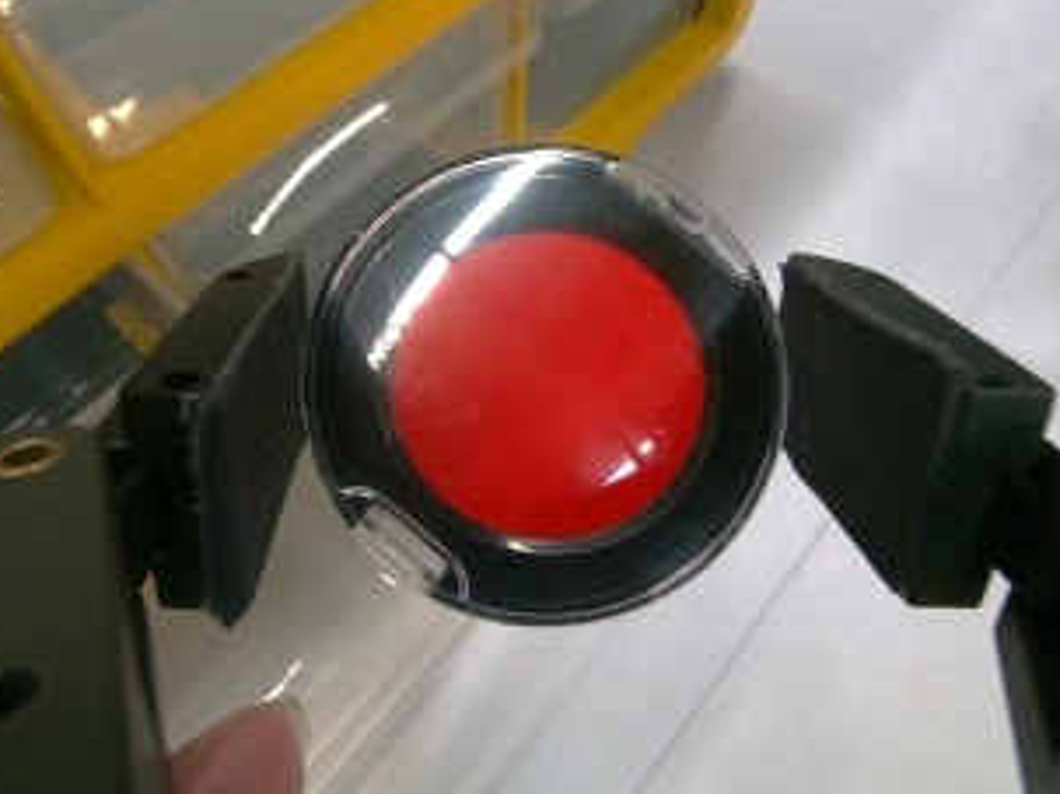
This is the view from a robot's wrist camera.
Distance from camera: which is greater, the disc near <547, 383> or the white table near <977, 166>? the white table
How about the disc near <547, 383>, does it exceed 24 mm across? yep
